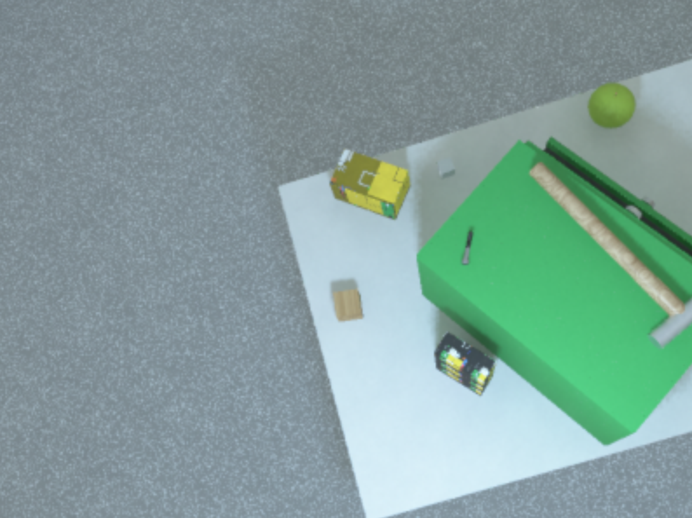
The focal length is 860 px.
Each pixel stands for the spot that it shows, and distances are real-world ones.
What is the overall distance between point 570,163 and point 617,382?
41.5cm

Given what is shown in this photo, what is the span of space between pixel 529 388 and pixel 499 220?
1.064 ft

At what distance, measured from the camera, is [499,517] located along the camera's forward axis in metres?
2.051

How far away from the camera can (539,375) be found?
1.341 meters

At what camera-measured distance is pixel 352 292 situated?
58.84 inches

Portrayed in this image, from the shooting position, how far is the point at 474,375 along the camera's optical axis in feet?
4.306

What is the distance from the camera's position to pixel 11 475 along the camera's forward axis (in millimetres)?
2225

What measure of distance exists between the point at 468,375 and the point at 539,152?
0.362 m

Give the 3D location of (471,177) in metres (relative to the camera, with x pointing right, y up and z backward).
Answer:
(0.229, 0.150, -1.574)

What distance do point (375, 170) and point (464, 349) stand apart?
1.232 feet

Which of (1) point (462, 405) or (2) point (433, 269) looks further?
(1) point (462, 405)

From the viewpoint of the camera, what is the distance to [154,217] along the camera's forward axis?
7.823ft

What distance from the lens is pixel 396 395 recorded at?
1.479 meters

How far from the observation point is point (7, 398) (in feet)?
7.499

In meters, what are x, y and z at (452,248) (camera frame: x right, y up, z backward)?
(0.160, 0.016, -1.297)

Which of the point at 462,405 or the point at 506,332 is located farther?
the point at 462,405
